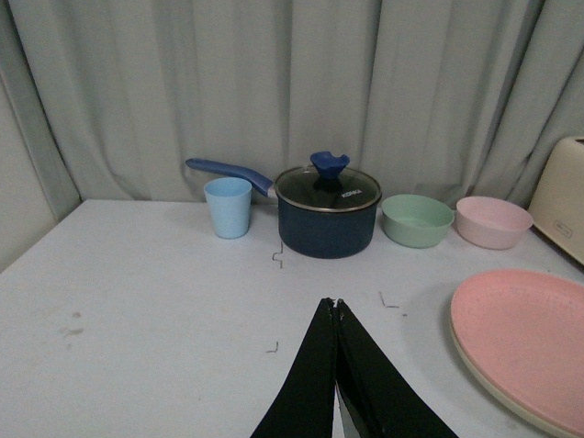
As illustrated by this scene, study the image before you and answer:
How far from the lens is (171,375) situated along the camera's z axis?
38.9cm

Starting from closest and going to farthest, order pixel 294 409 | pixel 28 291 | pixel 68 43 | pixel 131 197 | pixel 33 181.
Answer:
pixel 294 409, pixel 28 291, pixel 68 43, pixel 33 181, pixel 131 197

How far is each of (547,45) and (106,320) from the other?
28.35 inches

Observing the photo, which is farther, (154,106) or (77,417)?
(154,106)

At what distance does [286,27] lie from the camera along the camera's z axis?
1.776ft

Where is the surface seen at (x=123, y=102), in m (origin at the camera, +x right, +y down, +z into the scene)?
(-0.279, -0.193, 0.606)

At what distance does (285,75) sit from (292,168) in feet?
0.497

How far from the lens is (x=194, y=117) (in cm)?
62.0

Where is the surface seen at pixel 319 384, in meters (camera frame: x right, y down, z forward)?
(0.005, 0.031, 0.068)

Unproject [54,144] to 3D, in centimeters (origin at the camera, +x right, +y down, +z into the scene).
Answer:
(-41.4, -13.0, 63.5)

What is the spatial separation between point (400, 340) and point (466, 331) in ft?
0.246

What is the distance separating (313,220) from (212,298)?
0.180 metres

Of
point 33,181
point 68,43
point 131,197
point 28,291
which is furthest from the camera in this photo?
point 131,197

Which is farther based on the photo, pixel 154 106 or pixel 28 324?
pixel 154 106

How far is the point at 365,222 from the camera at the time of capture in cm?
56.4

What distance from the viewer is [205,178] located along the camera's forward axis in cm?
68.3

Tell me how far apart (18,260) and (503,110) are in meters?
0.816

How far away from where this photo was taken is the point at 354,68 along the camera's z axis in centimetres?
55.8

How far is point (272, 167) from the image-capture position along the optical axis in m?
0.655

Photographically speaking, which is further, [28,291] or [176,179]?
[176,179]

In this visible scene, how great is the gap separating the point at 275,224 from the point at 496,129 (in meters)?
0.414

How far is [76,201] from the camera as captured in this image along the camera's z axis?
0.708 metres

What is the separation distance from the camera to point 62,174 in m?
0.661
